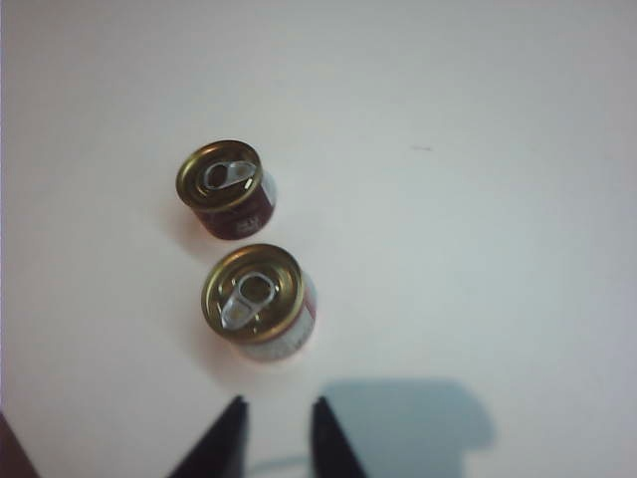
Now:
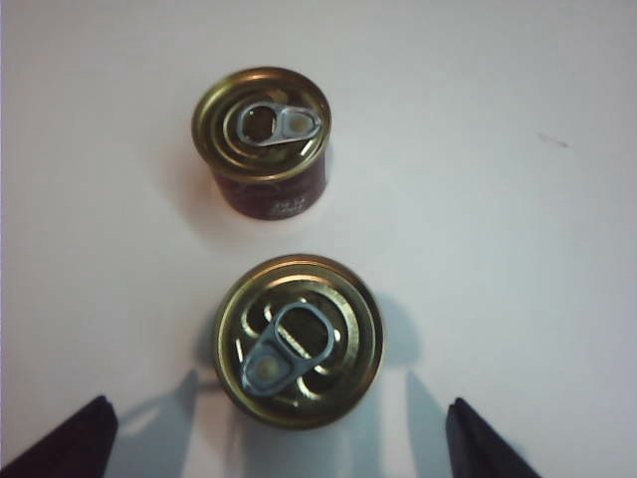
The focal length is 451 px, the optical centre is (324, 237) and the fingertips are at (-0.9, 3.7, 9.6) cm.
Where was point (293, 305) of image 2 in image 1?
[249, 275]
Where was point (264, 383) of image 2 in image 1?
[235, 321]
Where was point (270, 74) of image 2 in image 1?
[219, 145]
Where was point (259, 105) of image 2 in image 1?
[216, 165]
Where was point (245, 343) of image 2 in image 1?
[222, 302]
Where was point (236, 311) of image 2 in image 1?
[215, 285]
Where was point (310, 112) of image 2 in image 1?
[247, 162]
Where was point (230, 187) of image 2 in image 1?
[206, 220]
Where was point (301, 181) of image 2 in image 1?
[250, 206]
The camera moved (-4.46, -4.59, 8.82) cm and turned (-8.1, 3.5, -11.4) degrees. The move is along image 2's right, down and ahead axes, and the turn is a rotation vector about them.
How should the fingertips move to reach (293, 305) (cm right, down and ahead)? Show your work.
Same point in image 1: (249, 275)
Lens distortion: small
Without the rotation = (249, 275) rotated by (8.1, -3.5, 11.4) degrees = (221, 193)
Shift in y = 193 - 305 = -112 px
Pixels from centre = 193 - 237 = -44 px
Depth = (focal length * move down - pixels from centre * move ahead) / shift = (451 * (-4.59) - (-44) * 8.82) / (-112) = (-2070.09 - (-388.08)) / (-112) = -1682.01 / (-112) = 15.0 cm
Right of the camera = (x - centre x) * depth / focal length = (293 - 324) * 15.0 / 451 = -1.0 cm
Down from the camera = (y - centre y) * depth / focal length = (305 - 237) * 15.0 / 451 = 2.3 cm
Offset = (right, down, depth) - fingertips = (-1.0, 2.3, 15.0) - (-0.9, 3.7, 9.6) = (-0.1, -1.4, 5.4) cm
Would closing now pinch that exact spot? no
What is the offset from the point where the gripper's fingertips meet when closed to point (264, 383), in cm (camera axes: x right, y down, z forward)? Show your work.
Same point in image 1: (235, 321)
Lens distortion: small
Without the rotation = (235, 321) rotated by (8.1, -3.5, 11.4) degrees = (199, 236)
Shift in y = 236 - 383 = -147 px
Pixels from centre = 236 - 237 = -1 px
Depth = (focal length * move down - pixels from centre * move ahead) / shift = (451 * (-4.59) - (-1) * 8.82) / (-147) = (-2070.09 - (-8.82)) / (-147) = -2061.27 / (-147) = 14.0 cm
Right of the camera = (x - centre x) * depth / focal length = (264 - 324) * 14.0 / 451 = -1.9 cm
Down from the camera = (y - centre y) * depth / focal length = (383 - 237) * 14.0 / 451 = 4.5 cm
Offset = (right, down, depth) - fingertips = (-1.9, 4.5, 14.0) - (-0.9, 3.7, 9.6) = (-1.0, 0.8, 4.4) cm
Would closing now pinch that exact spot? no
